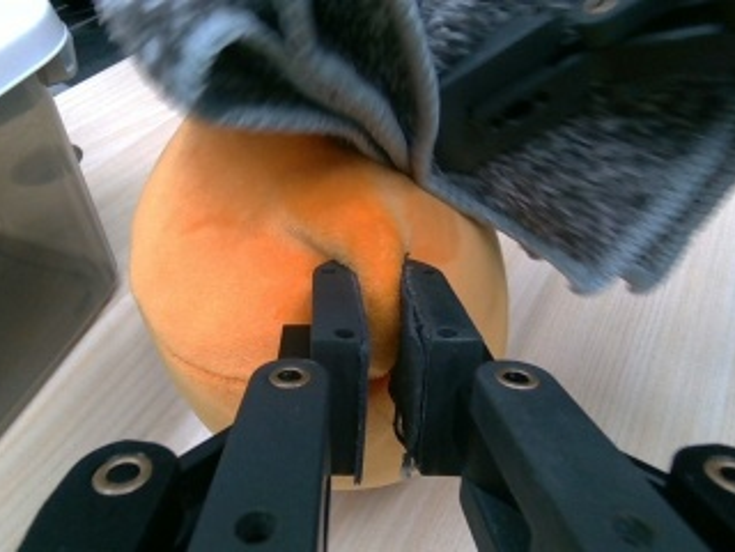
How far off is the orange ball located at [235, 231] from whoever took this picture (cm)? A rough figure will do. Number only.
11
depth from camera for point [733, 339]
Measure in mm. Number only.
233
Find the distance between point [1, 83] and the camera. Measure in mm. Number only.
149
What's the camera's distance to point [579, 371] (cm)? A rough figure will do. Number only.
22
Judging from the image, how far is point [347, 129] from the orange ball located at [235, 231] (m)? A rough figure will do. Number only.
0.03
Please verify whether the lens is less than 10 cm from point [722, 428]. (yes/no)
No
